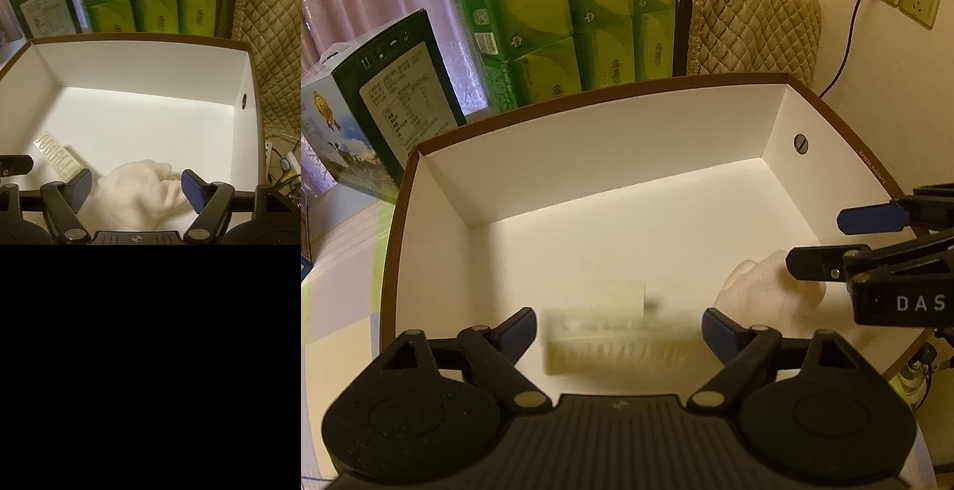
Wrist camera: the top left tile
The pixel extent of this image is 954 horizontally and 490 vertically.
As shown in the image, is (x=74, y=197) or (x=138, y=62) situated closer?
(x=74, y=197)

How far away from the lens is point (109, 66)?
1.031 feet

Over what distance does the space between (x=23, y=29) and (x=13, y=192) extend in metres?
0.403

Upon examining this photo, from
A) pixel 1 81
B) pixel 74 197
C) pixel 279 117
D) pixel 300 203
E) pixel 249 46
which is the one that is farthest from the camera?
pixel 279 117

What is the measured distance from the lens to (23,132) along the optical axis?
0.320 metres

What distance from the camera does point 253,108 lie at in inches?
7.68

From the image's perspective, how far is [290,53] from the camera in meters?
0.442

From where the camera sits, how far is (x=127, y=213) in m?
0.219

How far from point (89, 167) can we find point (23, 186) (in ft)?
0.371

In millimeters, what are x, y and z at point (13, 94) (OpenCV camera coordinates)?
(-221, -46, 289)

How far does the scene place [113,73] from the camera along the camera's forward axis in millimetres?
324

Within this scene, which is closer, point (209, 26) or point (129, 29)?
point (129, 29)

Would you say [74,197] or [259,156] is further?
[259,156]

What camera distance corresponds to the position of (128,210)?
22.0 centimetres

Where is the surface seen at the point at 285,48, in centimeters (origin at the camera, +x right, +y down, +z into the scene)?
(34.4, -18.3, 43.0)

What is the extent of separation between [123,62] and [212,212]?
0.877 feet

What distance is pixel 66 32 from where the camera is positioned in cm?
41.9

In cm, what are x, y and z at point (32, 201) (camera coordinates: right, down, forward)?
(-5.1, 3.5, 7.7)

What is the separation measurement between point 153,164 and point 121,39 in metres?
0.167

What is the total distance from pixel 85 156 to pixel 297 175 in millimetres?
575

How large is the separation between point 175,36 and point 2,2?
5.619ft

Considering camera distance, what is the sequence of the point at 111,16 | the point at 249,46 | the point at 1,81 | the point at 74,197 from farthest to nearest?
1. the point at 111,16
2. the point at 1,81
3. the point at 249,46
4. the point at 74,197

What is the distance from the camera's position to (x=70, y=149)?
11.94 inches
